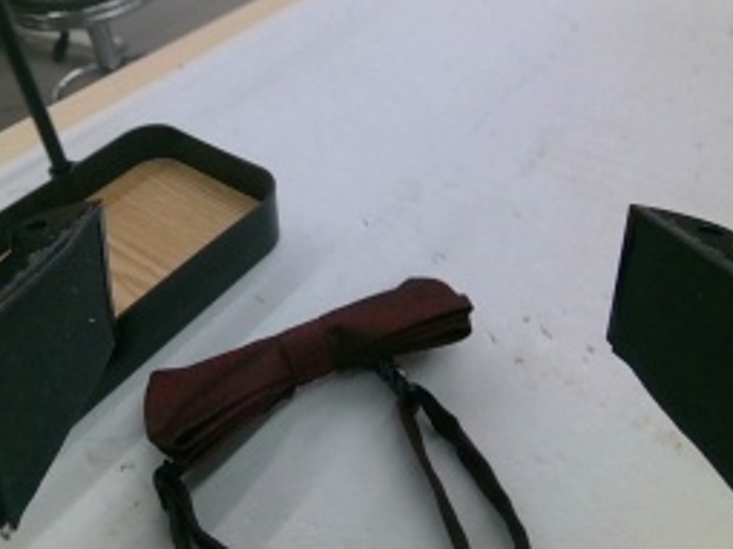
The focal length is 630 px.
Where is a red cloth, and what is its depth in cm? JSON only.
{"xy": [208, 398], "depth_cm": 20.3}
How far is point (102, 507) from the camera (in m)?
0.207
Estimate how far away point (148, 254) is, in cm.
28.3
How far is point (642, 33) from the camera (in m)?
0.413
